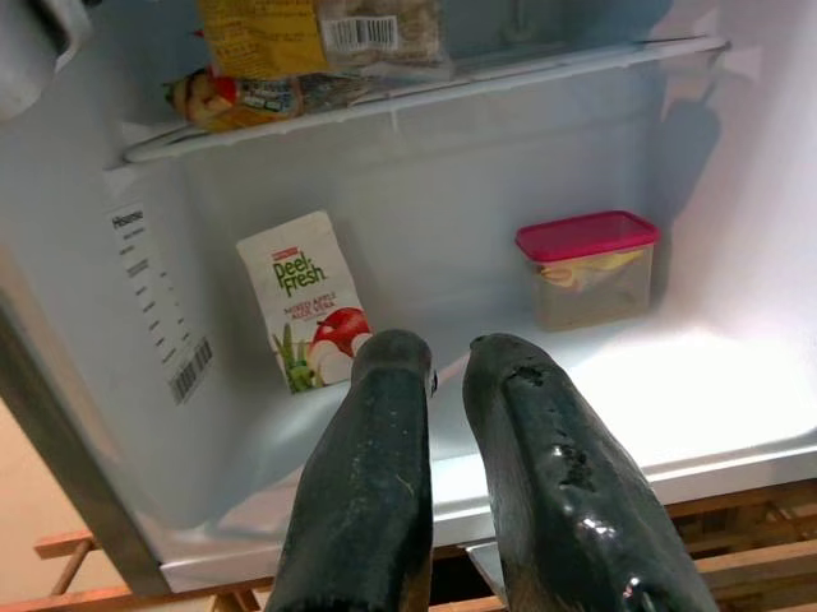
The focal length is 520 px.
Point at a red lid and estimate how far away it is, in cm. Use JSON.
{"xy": [617, 230], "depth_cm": 40.7}
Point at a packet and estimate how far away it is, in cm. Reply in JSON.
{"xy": [315, 321], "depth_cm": 37.9}
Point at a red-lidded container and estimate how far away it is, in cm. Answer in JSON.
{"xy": [591, 260], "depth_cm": 38.8}
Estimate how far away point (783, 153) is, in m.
0.26
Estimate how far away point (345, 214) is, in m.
0.41
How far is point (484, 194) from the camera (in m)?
0.42
